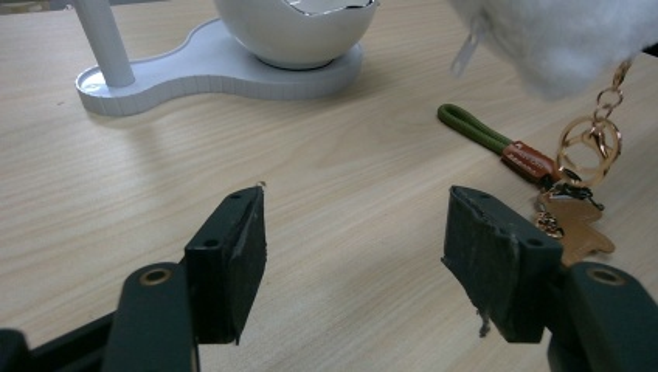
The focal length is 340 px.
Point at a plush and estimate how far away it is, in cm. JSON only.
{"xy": [565, 39], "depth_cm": 13.0}
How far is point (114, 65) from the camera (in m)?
0.24
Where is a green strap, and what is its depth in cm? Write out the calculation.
Pixel: (453, 115)
Opposite edges: (439, 107), (504, 146)
Apparent size = sqrt((504 - 439)^2 + (146 - 107)^2) = 76 px
True size: about 6.0 cm
Distance from the camera = focal length * true size / apparent size = 340 * 6.0 / 76 = 26.8 cm
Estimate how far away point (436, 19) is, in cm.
47.0
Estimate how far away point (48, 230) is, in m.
0.17
